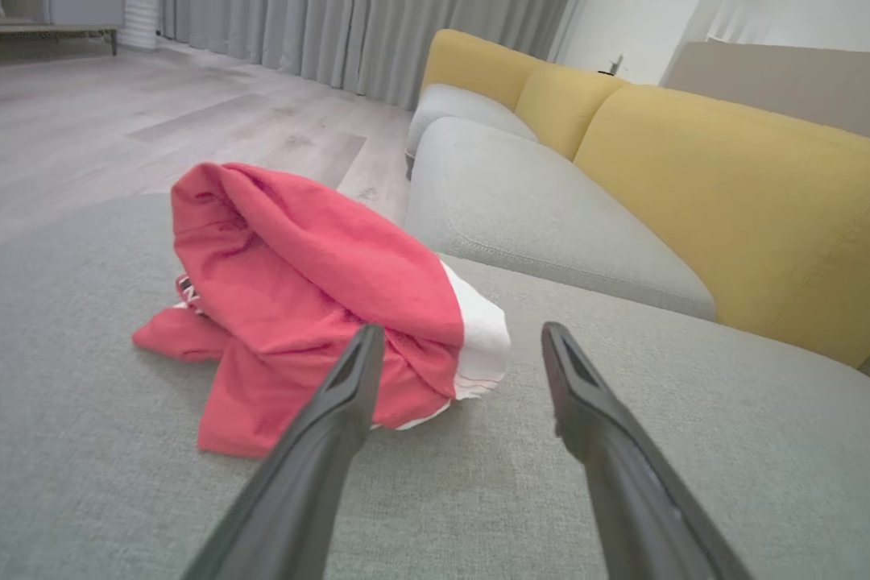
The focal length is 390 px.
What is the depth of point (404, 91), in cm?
328.8
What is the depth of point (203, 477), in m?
0.175
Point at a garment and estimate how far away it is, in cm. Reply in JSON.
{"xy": [300, 306], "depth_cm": 18.9}
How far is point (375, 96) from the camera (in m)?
3.292
